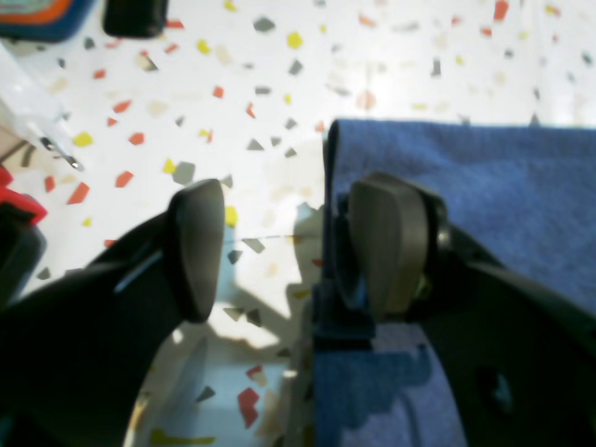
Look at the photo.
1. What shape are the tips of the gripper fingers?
Rounded and blunt
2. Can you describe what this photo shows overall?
Two dark gripper fingers reach over a pale surface covered in colourful speckles. A piece of dark blue fabric lies on the right, with one finger over its edge. Parts of other objects, including something red and something clear, show along the left side.
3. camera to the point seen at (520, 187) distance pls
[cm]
Close to 17.2 centimetres.
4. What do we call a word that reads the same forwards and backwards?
It is called a palindrome.
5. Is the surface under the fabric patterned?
Yes, it is covered in colourful speckles.
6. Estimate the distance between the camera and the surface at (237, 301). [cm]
Depth: 15.9 centimetres.
